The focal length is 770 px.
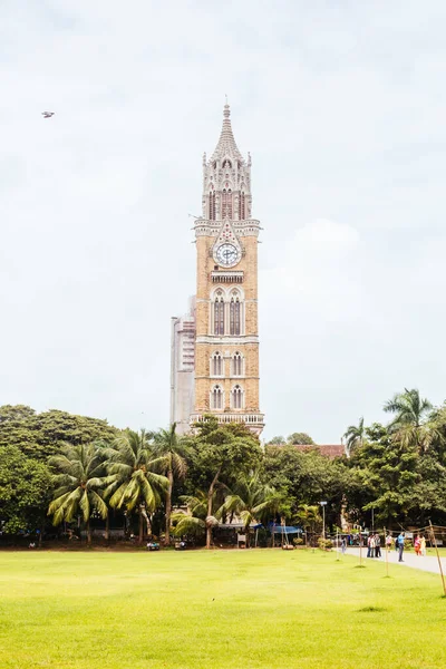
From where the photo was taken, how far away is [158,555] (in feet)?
136

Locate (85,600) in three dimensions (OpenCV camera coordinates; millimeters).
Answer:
(-3237, 6251, 18000)

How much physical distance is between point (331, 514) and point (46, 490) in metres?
21.4

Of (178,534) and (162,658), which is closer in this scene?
(162,658)

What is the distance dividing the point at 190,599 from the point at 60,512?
31.4 m

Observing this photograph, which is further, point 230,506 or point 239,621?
point 230,506

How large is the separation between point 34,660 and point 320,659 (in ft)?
13.7

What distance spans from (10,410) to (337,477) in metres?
30.6

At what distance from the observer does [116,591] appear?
2030cm

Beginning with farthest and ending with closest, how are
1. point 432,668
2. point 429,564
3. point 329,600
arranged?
point 429,564 > point 329,600 > point 432,668

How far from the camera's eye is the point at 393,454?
52031mm

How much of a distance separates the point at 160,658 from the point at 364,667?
2.96m

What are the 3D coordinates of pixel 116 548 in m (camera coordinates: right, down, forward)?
(-7.04, 14.11, 50.59)

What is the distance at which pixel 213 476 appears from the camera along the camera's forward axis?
54125mm

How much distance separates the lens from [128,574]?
2692 centimetres

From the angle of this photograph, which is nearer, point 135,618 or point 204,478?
point 135,618

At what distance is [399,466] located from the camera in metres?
51.6

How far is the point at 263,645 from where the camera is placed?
39.7ft

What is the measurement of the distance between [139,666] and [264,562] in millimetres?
23587

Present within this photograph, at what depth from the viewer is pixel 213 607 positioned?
16.5 m

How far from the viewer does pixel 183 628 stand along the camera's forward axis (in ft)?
44.8

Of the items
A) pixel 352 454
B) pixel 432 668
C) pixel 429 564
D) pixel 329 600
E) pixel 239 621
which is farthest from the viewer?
pixel 352 454

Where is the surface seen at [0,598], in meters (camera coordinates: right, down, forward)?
(-5.43, 6.44, 18.70)
